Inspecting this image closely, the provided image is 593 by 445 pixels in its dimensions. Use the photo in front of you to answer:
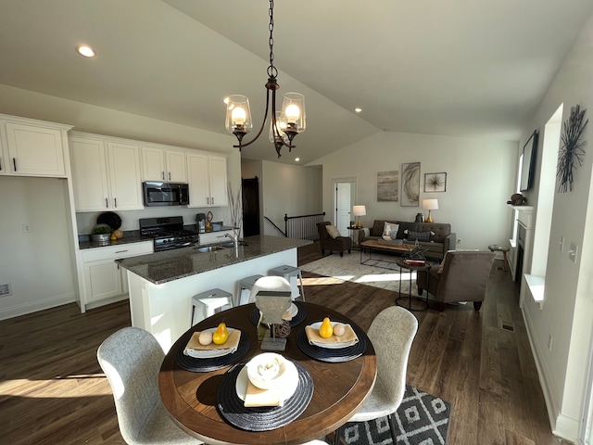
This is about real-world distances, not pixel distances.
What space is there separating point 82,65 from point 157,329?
299 centimetres

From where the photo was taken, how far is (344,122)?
19.4ft

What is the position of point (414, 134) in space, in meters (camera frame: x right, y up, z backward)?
(3.00, 2.22, -6.54)

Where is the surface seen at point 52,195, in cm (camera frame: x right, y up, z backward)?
(-329, 37, -348)

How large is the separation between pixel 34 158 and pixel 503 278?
7.10m

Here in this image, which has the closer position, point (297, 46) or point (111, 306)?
point (297, 46)

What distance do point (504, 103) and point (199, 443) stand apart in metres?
4.39

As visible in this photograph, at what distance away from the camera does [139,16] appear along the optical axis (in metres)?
2.40

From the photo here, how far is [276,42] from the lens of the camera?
2719 mm

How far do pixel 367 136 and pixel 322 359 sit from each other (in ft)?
23.0

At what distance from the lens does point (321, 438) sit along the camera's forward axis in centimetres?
171

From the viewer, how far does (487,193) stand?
5.78 meters

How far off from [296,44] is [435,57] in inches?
53.7

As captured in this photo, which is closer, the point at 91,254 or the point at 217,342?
the point at 217,342

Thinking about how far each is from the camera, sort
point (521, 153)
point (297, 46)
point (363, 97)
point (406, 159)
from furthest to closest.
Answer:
point (406, 159) > point (521, 153) > point (363, 97) > point (297, 46)

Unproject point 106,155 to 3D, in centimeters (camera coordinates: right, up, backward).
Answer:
(-269, 95, -364)

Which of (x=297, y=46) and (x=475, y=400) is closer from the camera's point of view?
(x=475, y=400)

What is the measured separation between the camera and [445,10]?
1732 mm

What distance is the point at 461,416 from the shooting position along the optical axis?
70.3 inches

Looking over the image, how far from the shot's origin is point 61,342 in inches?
107

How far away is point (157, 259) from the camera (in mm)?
2584

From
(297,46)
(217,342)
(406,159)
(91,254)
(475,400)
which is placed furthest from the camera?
(406,159)

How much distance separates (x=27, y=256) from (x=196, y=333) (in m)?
3.51
